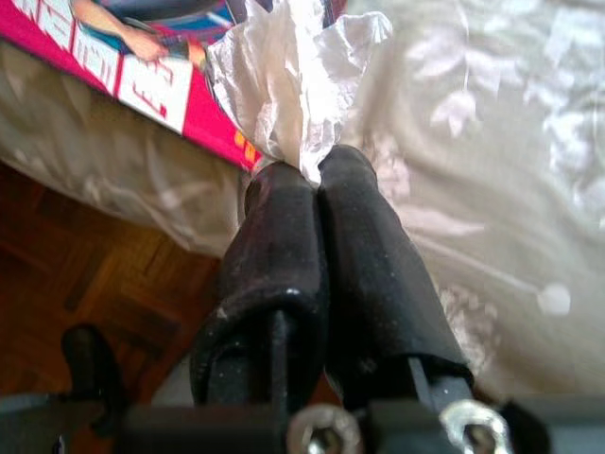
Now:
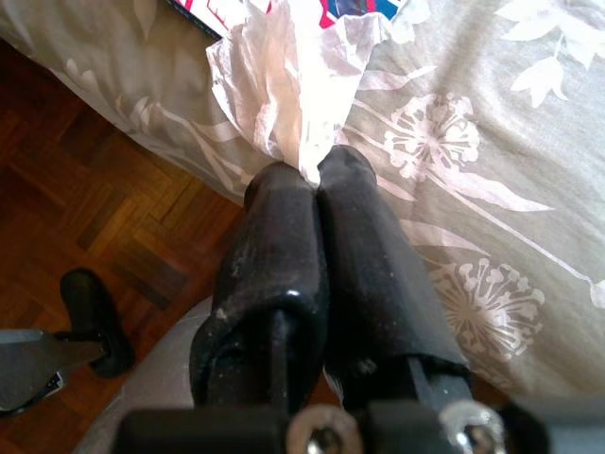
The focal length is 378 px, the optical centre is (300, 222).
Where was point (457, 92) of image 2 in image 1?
[380, 131]
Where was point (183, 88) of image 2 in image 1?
[125, 163]
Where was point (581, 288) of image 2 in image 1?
[529, 298]
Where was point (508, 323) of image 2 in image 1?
[468, 340]
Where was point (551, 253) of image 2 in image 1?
[495, 269]
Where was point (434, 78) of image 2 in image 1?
[359, 122]
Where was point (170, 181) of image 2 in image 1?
[149, 231]
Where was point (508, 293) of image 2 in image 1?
[462, 312]
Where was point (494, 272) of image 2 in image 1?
[445, 294]
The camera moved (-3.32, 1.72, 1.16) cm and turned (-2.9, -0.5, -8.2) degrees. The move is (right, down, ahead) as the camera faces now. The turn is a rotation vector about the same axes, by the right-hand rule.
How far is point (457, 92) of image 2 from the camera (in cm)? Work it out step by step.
Match in image 1: (380, 131)
Lens distortion: small
Corrected for the turn = (380, 131) rotated by (2.9, 0.5, 8.2) degrees = (398, 123)
Disparity in x = 398 - 457 = -59 px
Pixels from centre = 398 - 300 = 98 px
Depth = (focal length * move right - pixels from centre * move ahead) / disparity = (378 * (-3.32) - 98 * 1.16) / (-59) = (-1254.96 - 113.68) / (-59) = -1368.64 / (-59) = 23.2 cm
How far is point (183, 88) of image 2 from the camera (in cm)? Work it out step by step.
Match in image 1: (125, 163)
Lens distortion: small
Corrected for the turn = (125, 163) rotated by (2.9, 0.5, 8.2) degrees = (139, 119)
Disparity in x = 139 - 183 = -44 px
Pixels from centre = 139 - 300 = -161 px
Depth = (focal length * move right - pixels from centre * move ahead) / disparity = (378 * (-3.32) - (-161) * 1.16) / (-44) = (-1254.96 - (-186.76)) / (-44) = -1068.2 / (-44) = 24.3 cm
